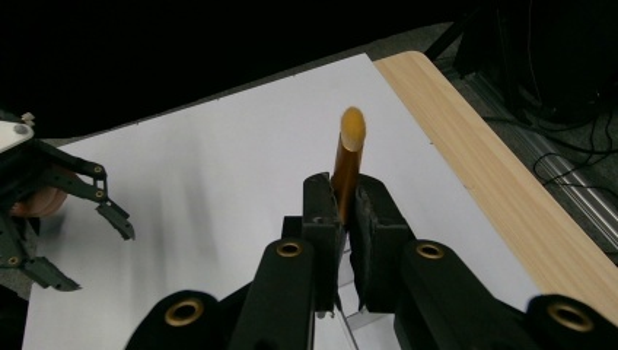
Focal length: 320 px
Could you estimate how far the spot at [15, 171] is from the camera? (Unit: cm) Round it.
25
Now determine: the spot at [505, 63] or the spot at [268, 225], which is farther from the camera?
spot at [505, 63]
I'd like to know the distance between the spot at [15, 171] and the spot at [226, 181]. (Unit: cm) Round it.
20
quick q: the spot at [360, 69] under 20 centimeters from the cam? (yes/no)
No.
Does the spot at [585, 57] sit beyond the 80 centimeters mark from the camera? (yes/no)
Yes.
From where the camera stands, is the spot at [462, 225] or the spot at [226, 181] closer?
spot at [462, 225]
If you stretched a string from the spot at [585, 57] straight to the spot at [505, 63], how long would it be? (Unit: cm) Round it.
24
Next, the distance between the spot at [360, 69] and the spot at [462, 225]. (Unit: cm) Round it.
28
